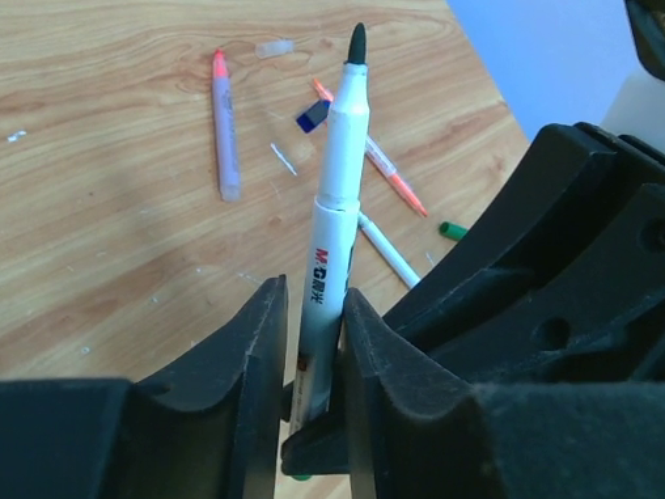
camera-to-surface at (502,49) distance (mm) ... 632
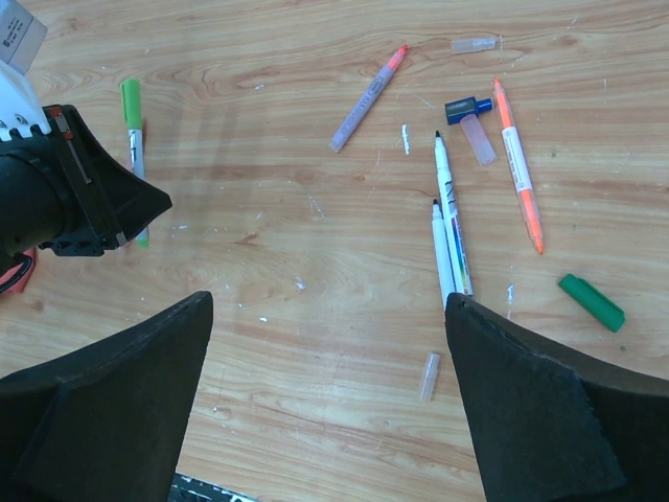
camera-to-surface at (58,16) distance (mm) ... 519
